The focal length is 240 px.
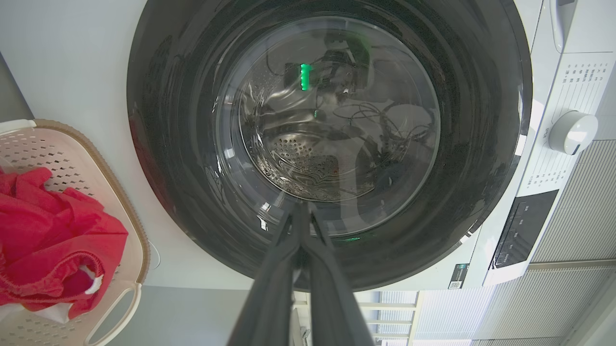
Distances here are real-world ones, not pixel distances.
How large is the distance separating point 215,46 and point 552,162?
40.7cm

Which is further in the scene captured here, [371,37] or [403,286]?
[403,286]

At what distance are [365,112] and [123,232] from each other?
0.359 m

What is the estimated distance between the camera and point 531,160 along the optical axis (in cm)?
27.9

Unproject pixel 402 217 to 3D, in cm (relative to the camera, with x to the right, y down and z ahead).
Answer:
(12.9, 6.8, 32.4)

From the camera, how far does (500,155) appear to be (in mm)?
249

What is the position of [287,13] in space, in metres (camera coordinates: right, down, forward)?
(-0.020, -0.153, 0.229)

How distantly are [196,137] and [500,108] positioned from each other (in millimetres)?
338

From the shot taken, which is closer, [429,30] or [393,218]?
[429,30]

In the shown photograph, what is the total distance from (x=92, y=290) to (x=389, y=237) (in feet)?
1.212

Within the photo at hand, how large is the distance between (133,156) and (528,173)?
1.728 ft

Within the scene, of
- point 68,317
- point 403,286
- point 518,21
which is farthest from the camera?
point 403,286

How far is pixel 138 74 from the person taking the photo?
24.3 centimetres

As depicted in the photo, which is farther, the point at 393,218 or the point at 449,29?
the point at 393,218

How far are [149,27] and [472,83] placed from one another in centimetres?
32.1

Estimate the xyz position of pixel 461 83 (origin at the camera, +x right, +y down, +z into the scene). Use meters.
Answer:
(0.157, -0.087, 0.237)

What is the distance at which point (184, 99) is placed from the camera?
25.9cm

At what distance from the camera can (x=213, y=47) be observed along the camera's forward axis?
9.16 inches

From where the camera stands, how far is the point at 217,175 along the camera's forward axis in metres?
0.324

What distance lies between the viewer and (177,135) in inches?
11.03

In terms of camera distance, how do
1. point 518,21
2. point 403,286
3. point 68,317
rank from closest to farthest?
1. point 518,21
2. point 68,317
3. point 403,286

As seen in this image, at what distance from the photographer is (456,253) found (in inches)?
14.06

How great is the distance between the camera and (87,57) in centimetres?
27.4
